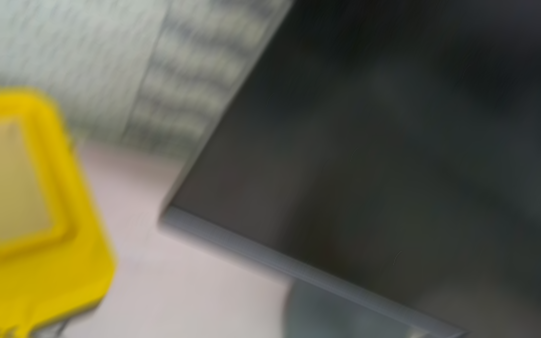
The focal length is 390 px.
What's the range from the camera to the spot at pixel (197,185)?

241 millimeters

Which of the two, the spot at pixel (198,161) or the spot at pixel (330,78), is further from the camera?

the spot at pixel (198,161)

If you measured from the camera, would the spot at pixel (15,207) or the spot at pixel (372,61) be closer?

the spot at pixel (372,61)

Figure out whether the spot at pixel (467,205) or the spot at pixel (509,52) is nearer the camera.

the spot at pixel (509,52)

